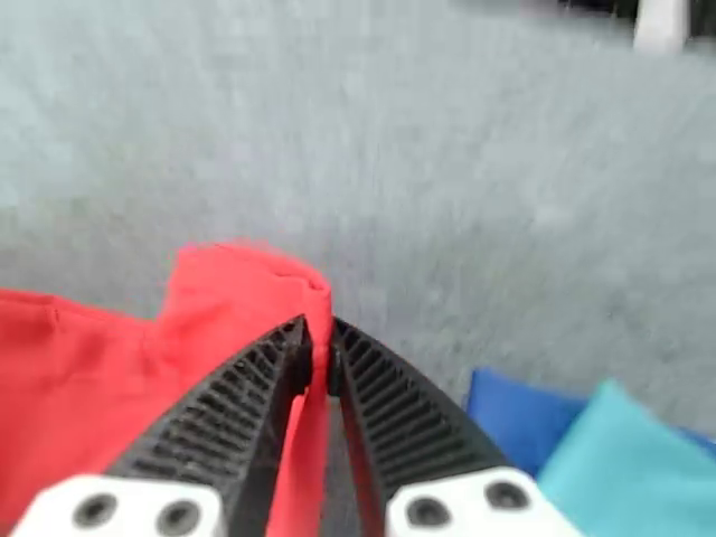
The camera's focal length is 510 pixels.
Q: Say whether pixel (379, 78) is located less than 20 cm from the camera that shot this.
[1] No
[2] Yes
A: [1] No
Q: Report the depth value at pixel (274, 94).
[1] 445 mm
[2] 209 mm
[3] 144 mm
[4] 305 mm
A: [4] 305 mm
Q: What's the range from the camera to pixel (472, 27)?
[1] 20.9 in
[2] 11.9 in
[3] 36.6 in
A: [2] 11.9 in
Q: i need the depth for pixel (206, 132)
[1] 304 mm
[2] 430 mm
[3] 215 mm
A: [1] 304 mm
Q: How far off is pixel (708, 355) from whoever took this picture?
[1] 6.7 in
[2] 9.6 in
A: [2] 9.6 in
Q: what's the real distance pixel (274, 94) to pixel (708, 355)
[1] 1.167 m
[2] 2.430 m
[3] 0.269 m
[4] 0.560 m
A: [3] 0.269 m
